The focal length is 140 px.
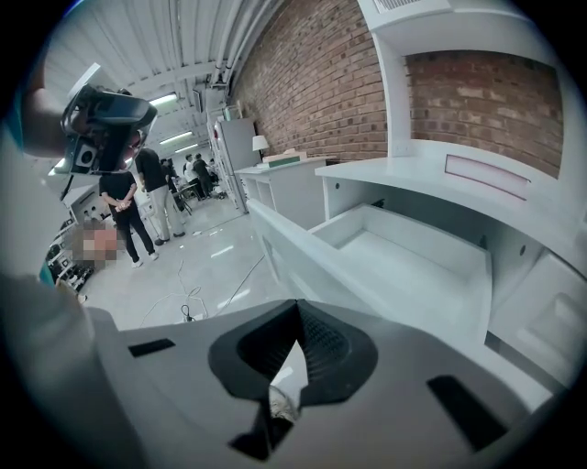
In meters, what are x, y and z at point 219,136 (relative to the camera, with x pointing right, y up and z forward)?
(-1.162, 1.475, 1.664)

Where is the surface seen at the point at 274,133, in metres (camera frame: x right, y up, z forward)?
(-0.292, 1.290, 1.530)

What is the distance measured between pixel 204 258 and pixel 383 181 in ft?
5.572

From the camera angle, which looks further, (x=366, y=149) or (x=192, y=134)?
(x=192, y=134)

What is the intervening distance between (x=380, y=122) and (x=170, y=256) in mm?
2579

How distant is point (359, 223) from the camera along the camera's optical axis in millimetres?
367

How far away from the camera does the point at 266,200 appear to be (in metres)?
1.120

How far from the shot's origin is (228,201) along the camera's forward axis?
3.378m

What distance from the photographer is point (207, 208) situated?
10.546ft

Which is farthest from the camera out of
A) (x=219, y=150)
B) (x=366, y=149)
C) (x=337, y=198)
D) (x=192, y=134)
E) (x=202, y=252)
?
(x=192, y=134)

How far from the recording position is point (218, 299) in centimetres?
91.0

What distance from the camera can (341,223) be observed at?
0.347 metres

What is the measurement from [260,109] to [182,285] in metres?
2.355

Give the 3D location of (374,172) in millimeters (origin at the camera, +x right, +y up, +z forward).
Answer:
(120, 97, 192)

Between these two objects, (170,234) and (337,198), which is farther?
(170,234)

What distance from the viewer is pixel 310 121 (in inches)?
39.62

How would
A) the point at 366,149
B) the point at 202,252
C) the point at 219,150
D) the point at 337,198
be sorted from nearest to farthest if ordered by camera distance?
the point at 337,198 → the point at 366,149 → the point at 202,252 → the point at 219,150

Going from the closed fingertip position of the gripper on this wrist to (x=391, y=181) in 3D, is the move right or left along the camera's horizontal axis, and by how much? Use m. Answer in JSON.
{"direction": "right", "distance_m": 0.138}

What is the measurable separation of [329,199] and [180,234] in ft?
8.981

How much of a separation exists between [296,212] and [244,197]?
1540mm

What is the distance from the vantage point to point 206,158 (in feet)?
15.822

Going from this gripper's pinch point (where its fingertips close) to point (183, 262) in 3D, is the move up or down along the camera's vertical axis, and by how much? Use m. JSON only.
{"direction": "down", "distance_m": 0.273}

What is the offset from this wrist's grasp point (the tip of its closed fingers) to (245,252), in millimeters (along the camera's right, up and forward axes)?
(-528, -126, 1264)

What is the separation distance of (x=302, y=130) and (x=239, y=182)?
1.313 m

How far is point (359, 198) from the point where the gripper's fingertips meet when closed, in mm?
377

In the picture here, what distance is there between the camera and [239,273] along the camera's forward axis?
1.122 m

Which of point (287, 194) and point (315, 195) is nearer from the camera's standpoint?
point (287, 194)
